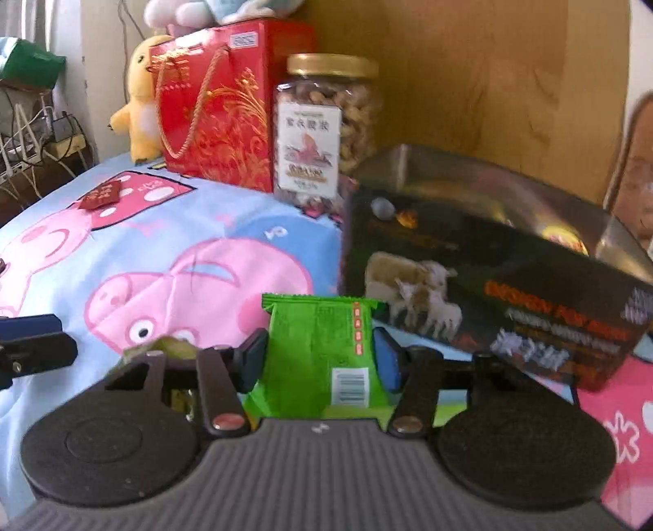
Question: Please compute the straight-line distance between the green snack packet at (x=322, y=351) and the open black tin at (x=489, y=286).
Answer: ~3.3 inches

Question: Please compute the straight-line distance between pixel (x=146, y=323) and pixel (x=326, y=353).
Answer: ~4.7 inches

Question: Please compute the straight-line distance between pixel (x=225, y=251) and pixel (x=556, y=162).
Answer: ~14.2 inches

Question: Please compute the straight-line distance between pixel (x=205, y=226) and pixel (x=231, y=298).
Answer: ~4.0 inches

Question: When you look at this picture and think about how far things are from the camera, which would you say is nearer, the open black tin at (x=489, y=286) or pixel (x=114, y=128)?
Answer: the open black tin at (x=489, y=286)

